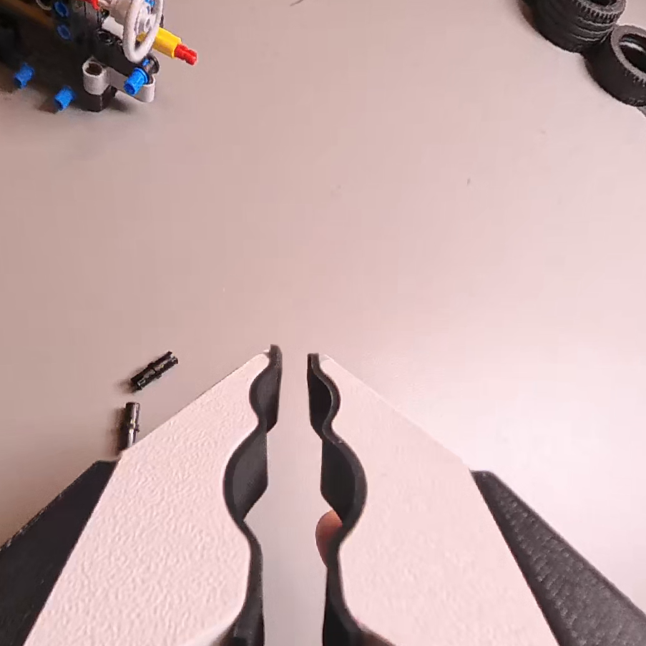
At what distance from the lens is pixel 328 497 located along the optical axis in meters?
0.109

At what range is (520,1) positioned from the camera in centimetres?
35.3

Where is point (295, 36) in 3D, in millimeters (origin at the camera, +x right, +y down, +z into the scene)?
(-13, -125, 287)

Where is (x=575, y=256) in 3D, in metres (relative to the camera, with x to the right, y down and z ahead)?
(0.114, -0.026, 0.273)

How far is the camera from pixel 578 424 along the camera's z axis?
228mm

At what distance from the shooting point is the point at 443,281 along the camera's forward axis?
0.798 ft

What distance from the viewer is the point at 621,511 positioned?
0.704 ft

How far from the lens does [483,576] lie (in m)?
0.073

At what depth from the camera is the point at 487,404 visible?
0.724 ft

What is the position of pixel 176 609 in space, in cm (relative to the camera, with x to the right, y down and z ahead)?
(-1.8, 3.6, 6.6)

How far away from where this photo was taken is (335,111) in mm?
271

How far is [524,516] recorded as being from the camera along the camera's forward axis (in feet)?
0.274
